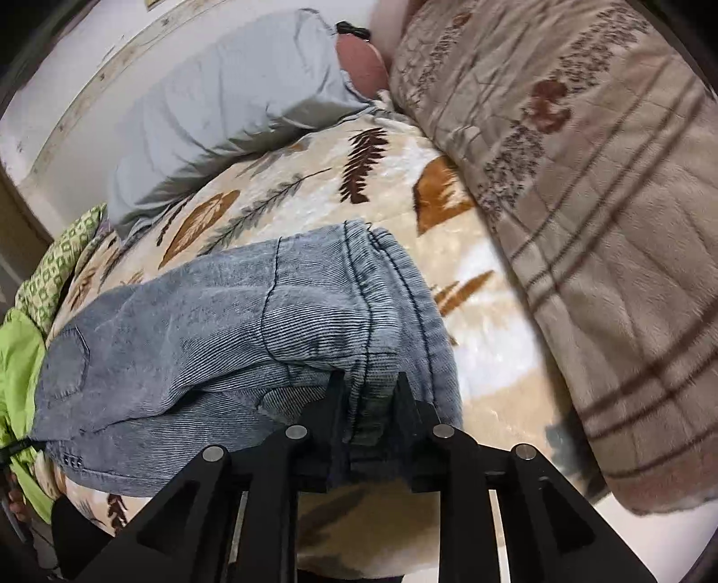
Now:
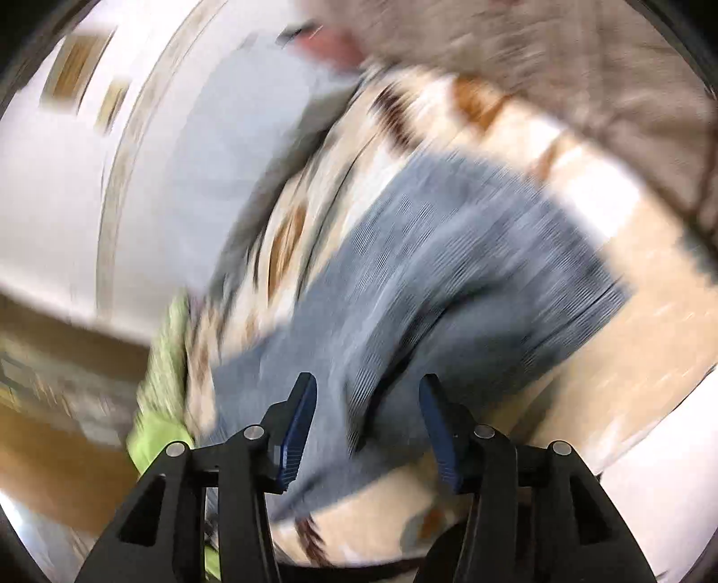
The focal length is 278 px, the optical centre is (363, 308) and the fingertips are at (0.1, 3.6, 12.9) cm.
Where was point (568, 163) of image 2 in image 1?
[489, 302]
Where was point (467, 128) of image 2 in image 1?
[416, 213]
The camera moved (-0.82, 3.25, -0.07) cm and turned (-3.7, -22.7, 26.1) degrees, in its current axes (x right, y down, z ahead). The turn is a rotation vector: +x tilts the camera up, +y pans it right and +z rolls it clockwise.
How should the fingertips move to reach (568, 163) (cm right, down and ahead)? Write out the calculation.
In image 1: (489, 302)
Lens distortion: too large to triangulate
Estimated depth ≈ 12.4 cm
Right of the camera ≈ 13.2 cm
Down from the camera ≈ -9.4 cm
From the fingertips = (right, down, depth) - fingertips = (13.2, -9.4, 12.4) - (0.1, 3.6, 12.9) = (13.1, -13.0, -0.5) cm
If I closed now, would that point be between the fingertips? no
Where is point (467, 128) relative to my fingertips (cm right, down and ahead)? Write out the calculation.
In image 1: (416, 213)
Lens distortion: too large to triangulate
Estimated depth ≈ 20.3 cm
Right of the camera ≈ 9.5 cm
Down from the camera ≈ -16.5 cm
From the fingertips = (right, down, depth) - fingertips = (9.5, -16.5, 20.3) - (0.1, 3.6, 12.9) = (9.4, -20.1, 7.4) cm
If I closed now, would that point be between the fingertips? no
